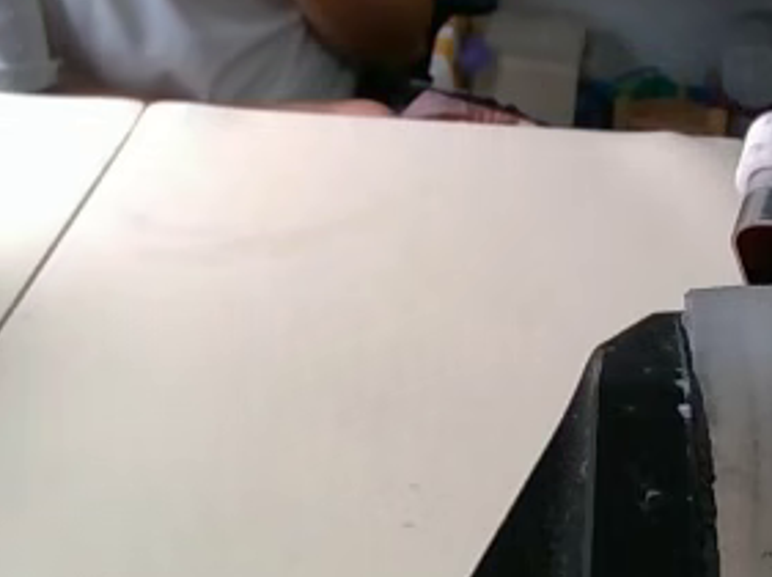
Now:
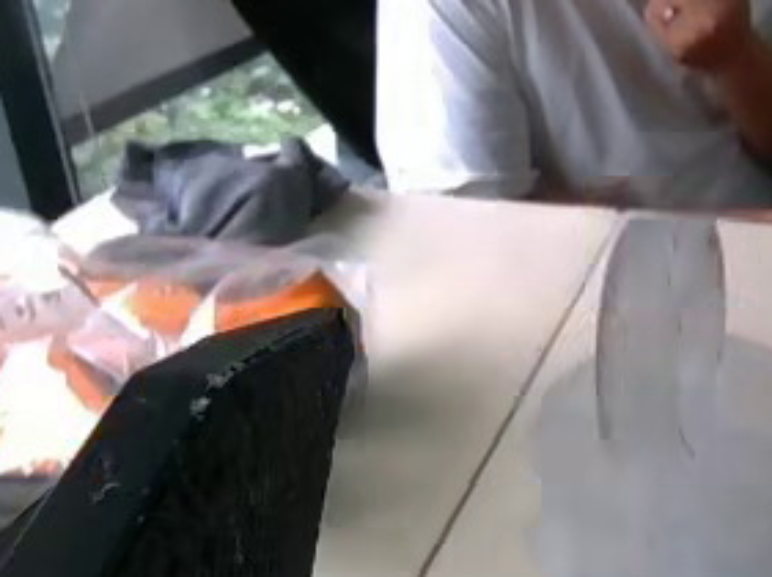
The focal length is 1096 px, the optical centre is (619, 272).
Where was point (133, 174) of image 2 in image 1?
out of view
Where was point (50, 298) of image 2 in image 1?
out of view
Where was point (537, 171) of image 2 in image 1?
[58, 60]
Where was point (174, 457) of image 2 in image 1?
on the gripper
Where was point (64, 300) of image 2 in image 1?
out of view
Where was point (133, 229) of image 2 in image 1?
out of view
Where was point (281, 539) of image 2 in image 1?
on the gripper
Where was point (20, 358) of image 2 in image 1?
out of view
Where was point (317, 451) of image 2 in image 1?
on the gripper
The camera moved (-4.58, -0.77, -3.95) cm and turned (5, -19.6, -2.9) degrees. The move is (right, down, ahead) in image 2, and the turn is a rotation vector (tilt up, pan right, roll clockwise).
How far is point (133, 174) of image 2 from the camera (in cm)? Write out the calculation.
Match in image 1: out of view, so can't triangulate
Estimated depth ≈ 73.7 cm
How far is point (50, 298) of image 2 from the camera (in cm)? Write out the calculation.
Match in image 1: out of view, so can't triangulate
Estimated depth ≈ 49.8 cm
